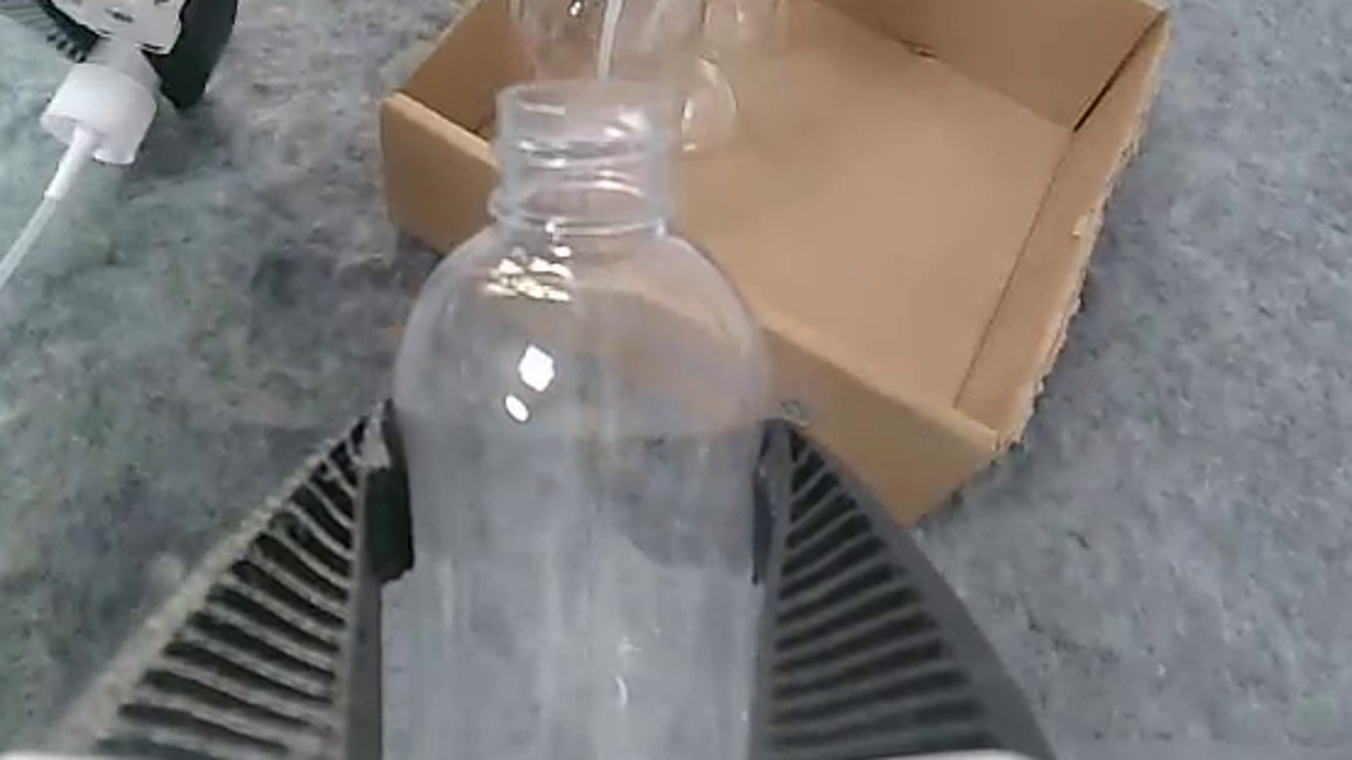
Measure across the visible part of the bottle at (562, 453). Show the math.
True span ≈ 4.0 cm
Edges: (407, 453), (756, 453)
Apparent span = 756 − 407 = 349 px
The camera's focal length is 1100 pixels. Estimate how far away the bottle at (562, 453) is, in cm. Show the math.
Depth = focal length × true span / apparent span = 1100 × 4.0 / 349 = 12.6 cm
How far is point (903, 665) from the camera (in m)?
0.09
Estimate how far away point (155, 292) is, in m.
0.28
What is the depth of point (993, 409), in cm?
23.9
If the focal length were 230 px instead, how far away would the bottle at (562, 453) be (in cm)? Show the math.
Depth = focal length × true span / apparent span = 230 × 4.0 / 349 = 2.6 cm
